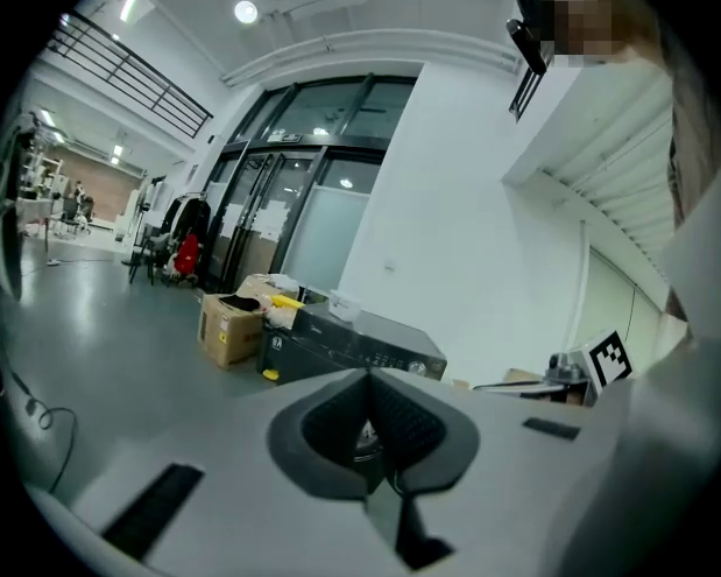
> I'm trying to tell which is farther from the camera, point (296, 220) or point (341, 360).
Point (296, 220).
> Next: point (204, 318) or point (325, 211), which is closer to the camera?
Point (204, 318).
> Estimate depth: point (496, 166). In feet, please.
About 4.0 feet.
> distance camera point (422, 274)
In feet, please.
About 4.5 feet.
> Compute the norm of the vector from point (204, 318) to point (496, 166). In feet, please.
About 9.7 feet.
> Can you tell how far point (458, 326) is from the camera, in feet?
About 4.2 feet.
